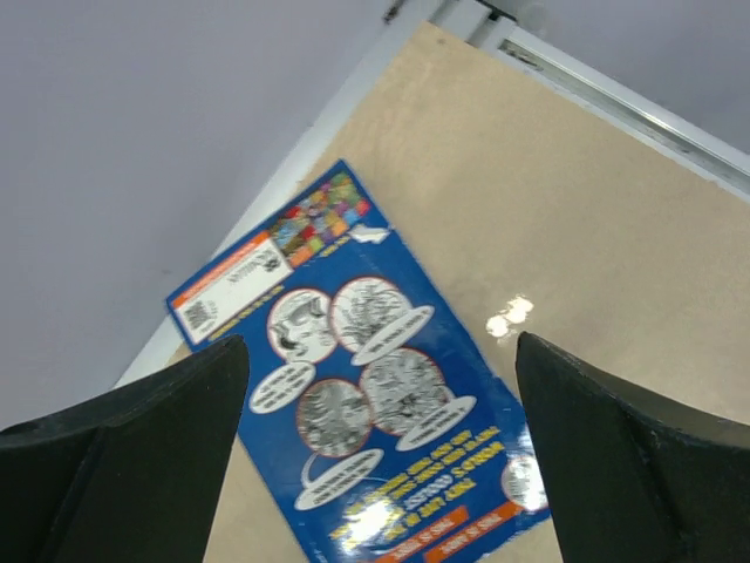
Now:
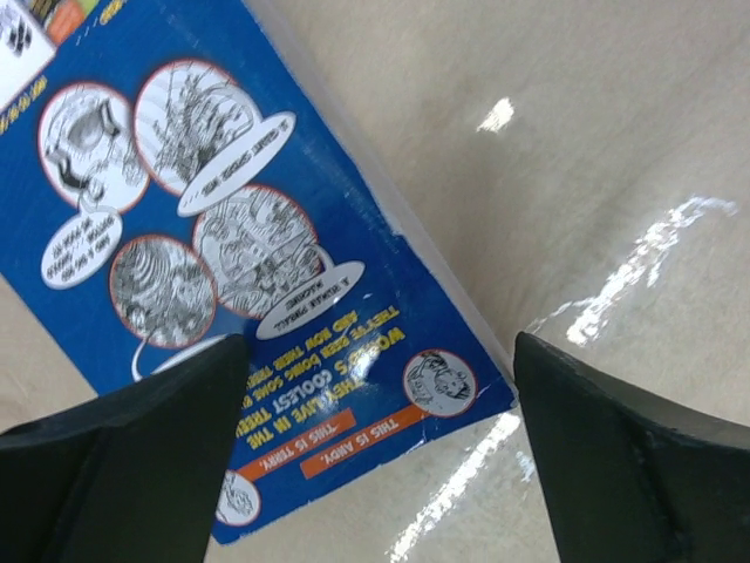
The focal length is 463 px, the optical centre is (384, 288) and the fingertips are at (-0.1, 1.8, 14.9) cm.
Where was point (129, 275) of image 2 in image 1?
[313, 404]
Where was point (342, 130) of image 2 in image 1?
[463, 316]
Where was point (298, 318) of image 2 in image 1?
[428, 435]
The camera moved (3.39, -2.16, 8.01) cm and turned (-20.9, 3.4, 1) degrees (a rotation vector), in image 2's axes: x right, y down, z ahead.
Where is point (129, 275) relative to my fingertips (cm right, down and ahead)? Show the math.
In image 1: (313, 404)
Lens distortion: small
Corrected for the turn = (313, 404) rotated by (20.9, -3.4, -1) degrees = (287, 234)
Shift in x = 287 - 129 = 158 px
Pixels from centre = 287 - 384 = -97 px
Depth = (focal length * move right - pixels from centre * move ahead) / shift = (463 * 3.39 - (-97) * 8.01) / 158 = (1569.57 - (-776.97)) / 158 = 2346.54 / 158 = 14.9 cm
Right of the camera = (x - centre x) * depth / focal length = (129 - 384) * 14.9 / 463 = -8.2 cm
Down from the camera = (y - centre y) * depth / focal length = (275 - 288) * 14.9 / 463 = -0.4 cm
From the fingertips = (right, down, depth) - fingertips = (-8.2, -0.4, 14.9) - (-0.1, 1.8, 14.9) = (-8.1, -2.2, 0.0) cm
Between the fingers? no
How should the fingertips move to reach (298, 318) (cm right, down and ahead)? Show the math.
In image 1: (428, 435)
Lens distortion: small
Corrected for the turn = (428, 435) rotated by (20.9, -3.4, -1) degrees = (400, 261)
Shift in x = 400 - 298 = 102 px
Pixels from centre = 400 - 384 = 16 px
Depth = (focal length * move right - pixels from centre * move ahead) / shift = (463 * 3.39 - 16 * 8.01) / 102 = (1569.57 - 128.16) / 102 = 1441.41 / 102 = 14.1 cm
Right of the camera = (x - centre x) * depth / focal length = (298 - 384) * 14.1 / 463 = -2.6 cm
Down from the camera = (y - centre y) * depth / focal length = (318 - 288) * 14.1 / 463 = 0.9 cm
From the fingertips = (right, down, depth) - fingertips = (-2.6, 0.9, 14.1) - (-0.1, 1.8, 14.9) = (-2.5, -0.9, -0.8) cm
Between the fingers? maybe
